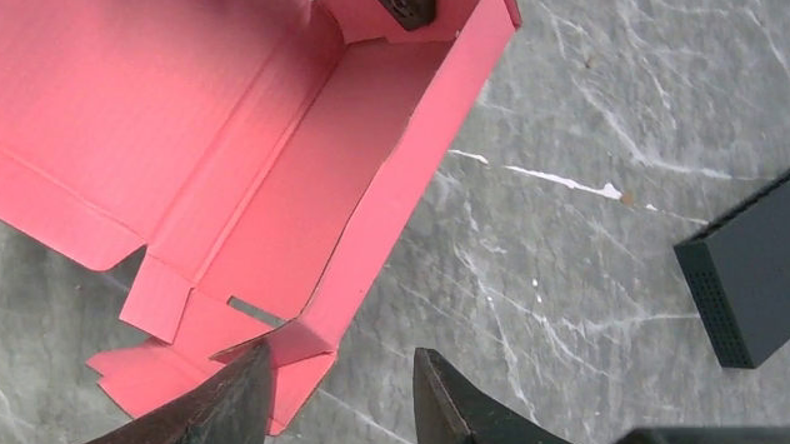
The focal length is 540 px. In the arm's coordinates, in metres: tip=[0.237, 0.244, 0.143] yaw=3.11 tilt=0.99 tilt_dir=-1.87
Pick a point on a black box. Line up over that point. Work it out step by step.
Black box: pixel (771, 260)
Going straight down, the gripper lands at: (335, 362)
Error right in the picture ≈ 0.368 m
Error up in the picture ≈ 0.062 m
Picture right, in the arm's axes = (cos(yaw), sin(yaw)) = (cos(3.11), sin(3.11)) = (-1.000, 0.032)
Picture up, in the arm's axes = (-sin(yaw), cos(yaw)) = (-0.032, -1.000)
Move = error right × picture right + error up × picture up = 0.368 × (-1.000, 0.032) + 0.062 × (-0.032, -1.000) = (-0.370, -0.050) m
New position = tip + move = (0.237, 0.244) + (-0.370, -0.050) = (-0.133, 0.194) m
Length of the move = √((-0.370)² + (-0.050)²) = 0.373 m
Lined up before moving (within 0.02 m)? 0.373 ≥ 0.02, so no
